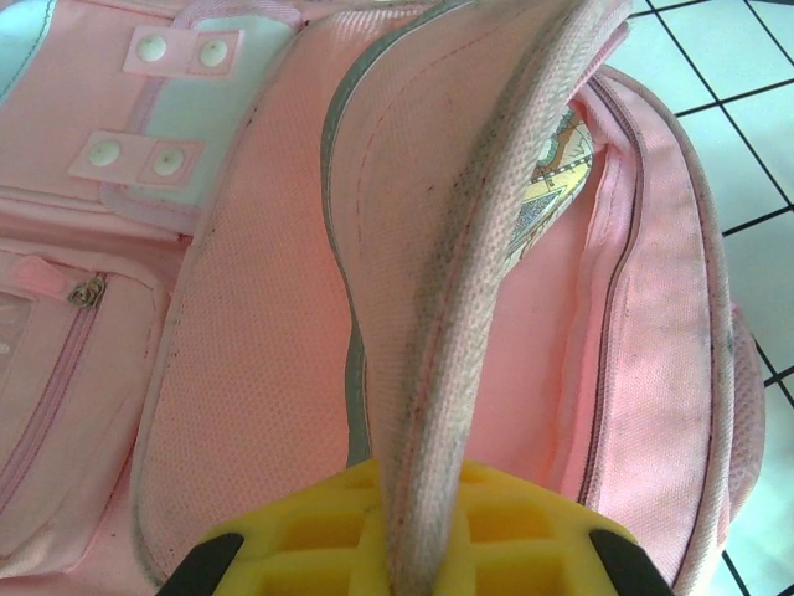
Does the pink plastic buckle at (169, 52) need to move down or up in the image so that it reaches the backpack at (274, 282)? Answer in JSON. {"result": "down"}
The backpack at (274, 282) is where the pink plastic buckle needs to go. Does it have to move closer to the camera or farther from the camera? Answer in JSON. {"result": "closer"}
